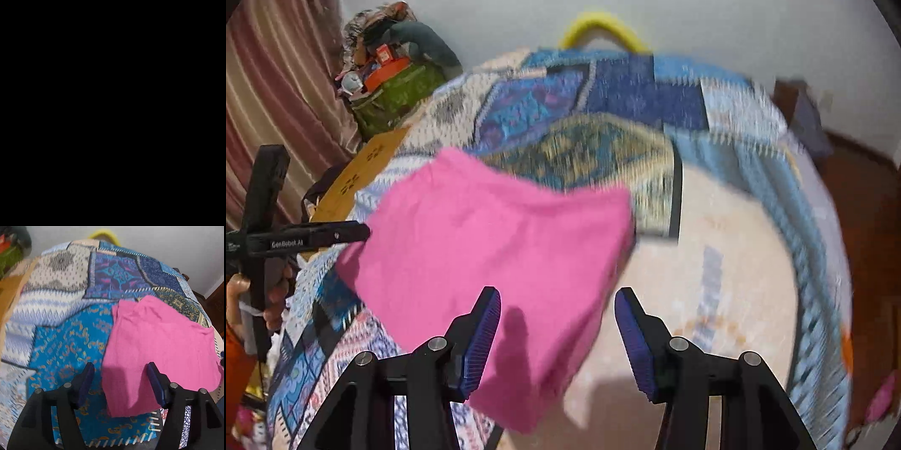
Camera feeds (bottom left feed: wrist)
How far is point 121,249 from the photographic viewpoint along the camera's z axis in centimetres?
38.0

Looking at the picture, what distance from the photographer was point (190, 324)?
16.7 centimetres

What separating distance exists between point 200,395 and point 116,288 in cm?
30.0

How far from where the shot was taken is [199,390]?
2.17 inches

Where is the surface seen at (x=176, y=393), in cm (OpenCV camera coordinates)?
(4.6, 4.1, 6.0)

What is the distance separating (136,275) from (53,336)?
334 mm

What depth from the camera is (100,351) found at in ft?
0.50

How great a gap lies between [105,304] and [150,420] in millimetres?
213

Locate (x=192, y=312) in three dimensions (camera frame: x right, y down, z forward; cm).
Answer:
(21.8, -7.1, 22.7)

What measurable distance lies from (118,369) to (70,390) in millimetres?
66

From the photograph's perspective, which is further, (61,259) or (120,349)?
(61,259)

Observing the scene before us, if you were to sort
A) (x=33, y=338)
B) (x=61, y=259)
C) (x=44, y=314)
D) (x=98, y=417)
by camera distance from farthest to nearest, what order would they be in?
(x=61, y=259)
(x=44, y=314)
(x=33, y=338)
(x=98, y=417)

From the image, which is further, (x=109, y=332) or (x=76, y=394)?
(x=109, y=332)

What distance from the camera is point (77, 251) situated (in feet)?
0.96

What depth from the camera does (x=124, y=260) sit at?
349 mm

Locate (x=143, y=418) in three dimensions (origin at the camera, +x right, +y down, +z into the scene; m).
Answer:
(0.038, 0.106, 0.107)

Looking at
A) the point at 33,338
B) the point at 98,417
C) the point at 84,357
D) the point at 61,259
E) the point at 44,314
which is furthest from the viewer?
the point at 61,259

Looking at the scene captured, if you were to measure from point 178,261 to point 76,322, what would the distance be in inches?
63.30

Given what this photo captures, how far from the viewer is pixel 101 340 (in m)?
0.16

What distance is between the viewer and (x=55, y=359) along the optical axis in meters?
0.18

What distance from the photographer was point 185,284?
402 millimetres

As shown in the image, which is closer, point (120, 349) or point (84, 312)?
point (120, 349)

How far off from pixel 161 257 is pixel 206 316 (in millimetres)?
1116
